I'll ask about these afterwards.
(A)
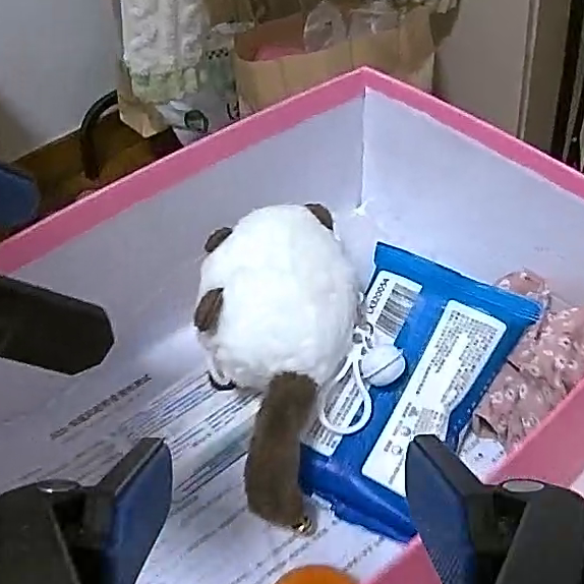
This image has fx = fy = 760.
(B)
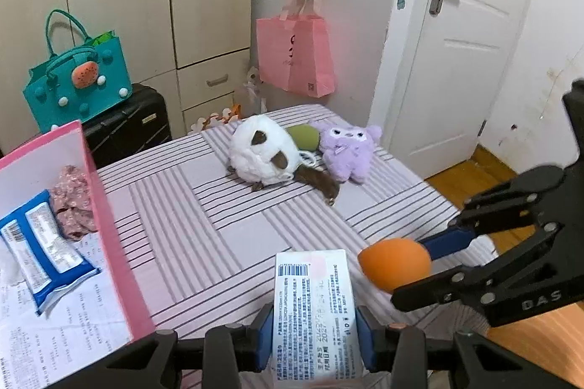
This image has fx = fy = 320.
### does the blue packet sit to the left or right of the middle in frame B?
left

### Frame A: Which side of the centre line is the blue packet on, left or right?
right

